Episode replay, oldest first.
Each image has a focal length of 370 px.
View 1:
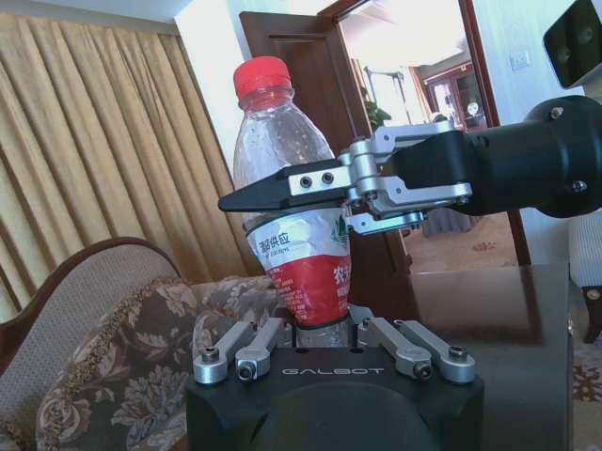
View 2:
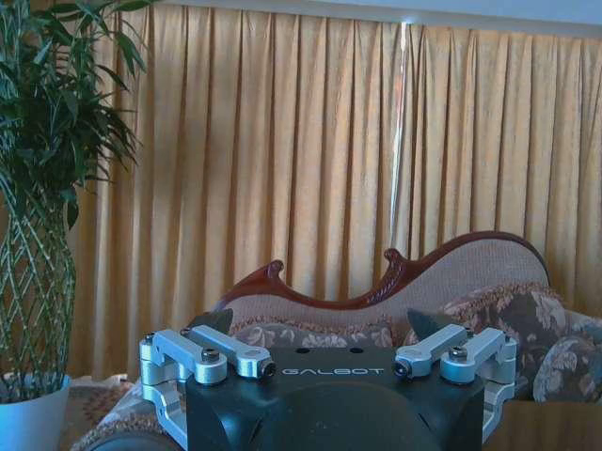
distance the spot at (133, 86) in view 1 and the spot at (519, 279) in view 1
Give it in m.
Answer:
It comes to 2.60 m.
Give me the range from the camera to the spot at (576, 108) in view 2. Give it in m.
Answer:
That's 2.42 m.
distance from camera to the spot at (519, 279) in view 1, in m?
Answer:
Approximately 0.68 m.
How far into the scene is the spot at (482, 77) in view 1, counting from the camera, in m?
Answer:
Roughly 2.16 m from the viewpoint.
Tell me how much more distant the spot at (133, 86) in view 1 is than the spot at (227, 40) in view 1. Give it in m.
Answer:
Just about 0.33 m.
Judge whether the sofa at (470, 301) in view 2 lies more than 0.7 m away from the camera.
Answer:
yes
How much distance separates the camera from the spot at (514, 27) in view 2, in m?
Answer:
2.31 m, roughly.
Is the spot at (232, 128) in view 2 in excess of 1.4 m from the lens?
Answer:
yes
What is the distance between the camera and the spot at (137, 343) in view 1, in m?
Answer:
It's about 1.38 m away.
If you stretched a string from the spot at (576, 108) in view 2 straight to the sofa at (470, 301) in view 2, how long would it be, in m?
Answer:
About 1.77 m.
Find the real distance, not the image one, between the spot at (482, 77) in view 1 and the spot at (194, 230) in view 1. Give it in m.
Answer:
Around 2.11 m, point to point.
